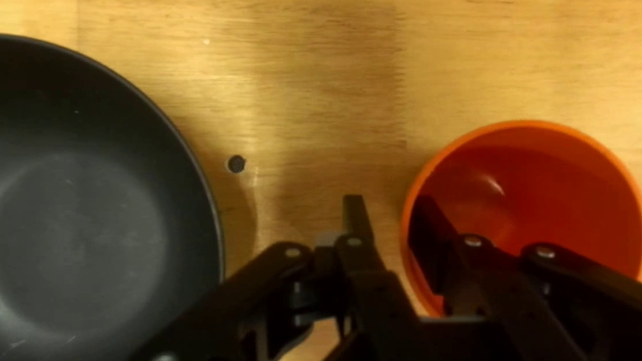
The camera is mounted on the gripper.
From the lens, the point at [574, 316] is about 113 millimeters away.
The straight-line distance between the point at [437, 284] and the cup at [567, 171] is 85 millimeters.
In terms of distance to the camera, between the cup at [567, 171] and the point at [344, 79] the larger belongs to the point at [344, 79].
By my estimate, the point at [161, 54] is 222 millimeters from the camera.
The point at [437, 284] lies at roughly 141 millimeters from the camera.
